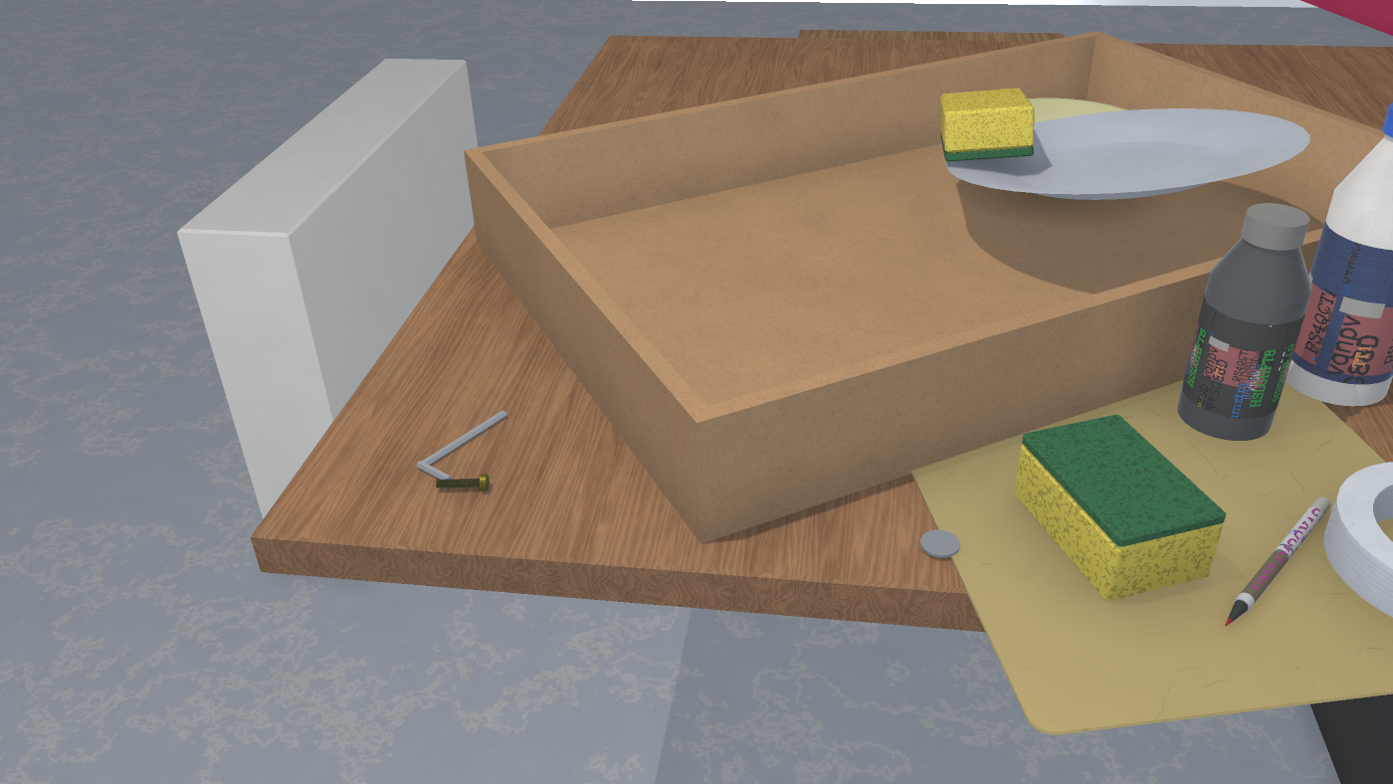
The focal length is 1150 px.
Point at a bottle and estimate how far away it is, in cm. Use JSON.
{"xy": [1248, 327], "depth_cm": 60.7}
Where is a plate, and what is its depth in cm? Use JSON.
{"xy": [1139, 153], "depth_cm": 84.1}
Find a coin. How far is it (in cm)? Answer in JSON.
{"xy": [939, 543], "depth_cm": 57.5}
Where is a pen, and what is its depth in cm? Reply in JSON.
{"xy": [1278, 559], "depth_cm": 55.1}
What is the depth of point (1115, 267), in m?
0.821
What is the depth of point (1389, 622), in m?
0.524
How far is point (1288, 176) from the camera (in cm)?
90.1
